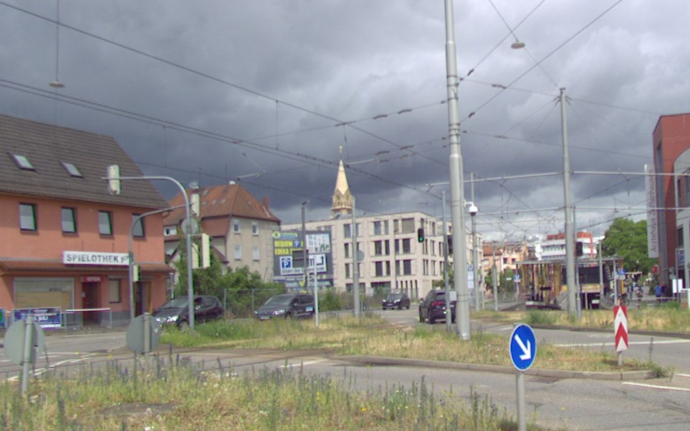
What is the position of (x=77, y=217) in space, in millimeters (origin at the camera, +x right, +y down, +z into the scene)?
(-13525, 182, 36487)

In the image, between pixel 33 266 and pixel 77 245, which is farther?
pixel 77 245

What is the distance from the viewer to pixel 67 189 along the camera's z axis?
36.4 m

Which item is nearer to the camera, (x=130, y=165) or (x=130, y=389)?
(x=130, y=389)

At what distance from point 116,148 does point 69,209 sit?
27.4ft

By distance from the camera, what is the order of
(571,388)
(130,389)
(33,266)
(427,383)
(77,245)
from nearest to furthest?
(130,389)
(571,388)
(427,383)
(33,266)
(77,245)

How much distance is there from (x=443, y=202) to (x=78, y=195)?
929 inches

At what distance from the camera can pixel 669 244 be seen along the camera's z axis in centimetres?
5729

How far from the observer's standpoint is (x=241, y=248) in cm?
8088

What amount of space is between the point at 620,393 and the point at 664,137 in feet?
183

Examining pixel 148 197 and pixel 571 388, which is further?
pixel 148 197

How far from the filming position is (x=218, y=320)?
1005 inches

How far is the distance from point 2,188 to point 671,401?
31.8 m

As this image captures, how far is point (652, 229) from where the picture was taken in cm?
6283

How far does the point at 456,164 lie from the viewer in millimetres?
17344

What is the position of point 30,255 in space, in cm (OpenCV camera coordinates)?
(-1489, 196, 3407)

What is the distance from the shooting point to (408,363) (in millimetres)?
13336

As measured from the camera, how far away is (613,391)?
9.53 metres

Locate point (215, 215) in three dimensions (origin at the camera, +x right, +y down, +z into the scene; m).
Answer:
(-14.77, 0.15, 81.05)

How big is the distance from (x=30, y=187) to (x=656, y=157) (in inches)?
2090

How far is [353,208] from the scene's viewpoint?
3774cm

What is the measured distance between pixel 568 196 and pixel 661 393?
21.7 meters

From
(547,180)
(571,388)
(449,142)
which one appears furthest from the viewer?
(547,180)
